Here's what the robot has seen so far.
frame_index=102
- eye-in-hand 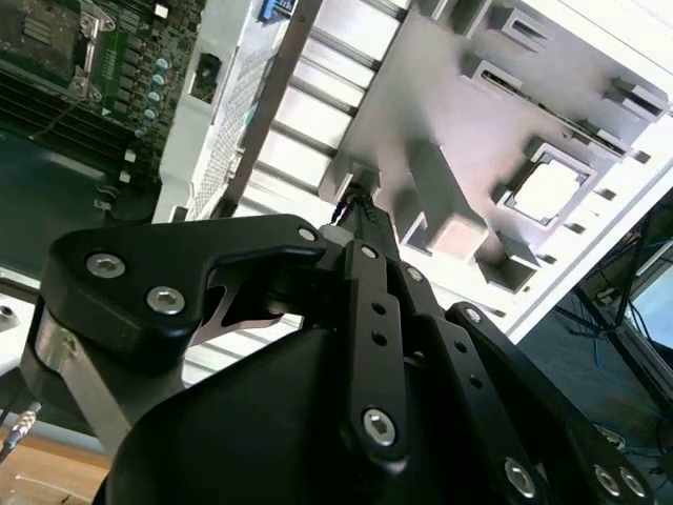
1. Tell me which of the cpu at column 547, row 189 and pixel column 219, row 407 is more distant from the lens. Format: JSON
{"estimate": "cpu at column 547, row 189"}
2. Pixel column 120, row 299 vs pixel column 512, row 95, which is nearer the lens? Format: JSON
{"estimate": "pixel column 120, row 299"}
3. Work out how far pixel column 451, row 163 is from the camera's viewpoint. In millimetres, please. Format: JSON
{"estimate_mm": 358}
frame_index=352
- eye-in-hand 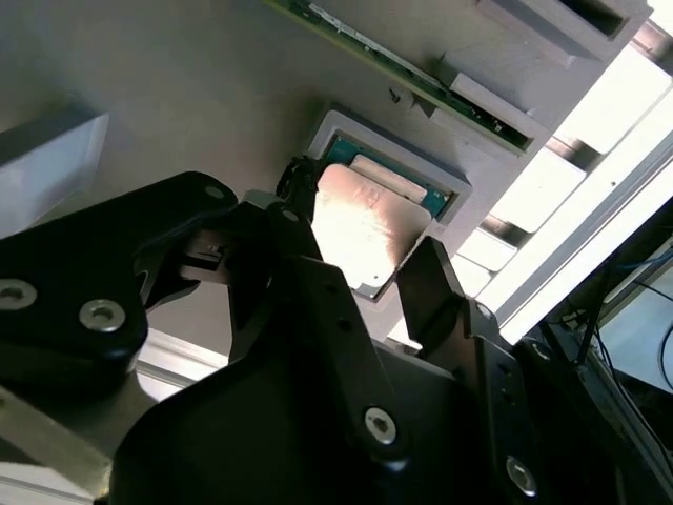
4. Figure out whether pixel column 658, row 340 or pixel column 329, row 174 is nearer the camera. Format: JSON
{"estimate": "pixel column 329, row 174"}
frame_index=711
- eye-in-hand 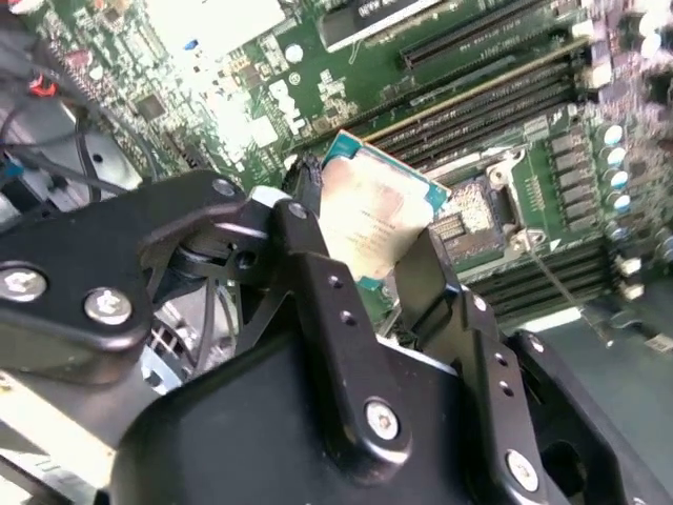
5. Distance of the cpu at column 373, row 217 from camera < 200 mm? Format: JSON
{"estimate": true}
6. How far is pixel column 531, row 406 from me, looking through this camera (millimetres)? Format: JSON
{"estimate_mm": 107}
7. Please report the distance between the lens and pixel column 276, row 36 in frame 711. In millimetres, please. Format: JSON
{"estimate_mm": 192}
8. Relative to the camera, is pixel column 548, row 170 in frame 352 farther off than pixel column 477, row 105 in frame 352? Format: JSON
{"estimate": true}
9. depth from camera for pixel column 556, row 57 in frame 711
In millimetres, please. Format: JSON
{"estimate_mm": 188}
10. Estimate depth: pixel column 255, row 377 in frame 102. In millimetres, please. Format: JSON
{"estimate_mm": 73}
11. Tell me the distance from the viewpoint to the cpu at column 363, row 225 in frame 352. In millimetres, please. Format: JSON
{"estimate_mm": 148}
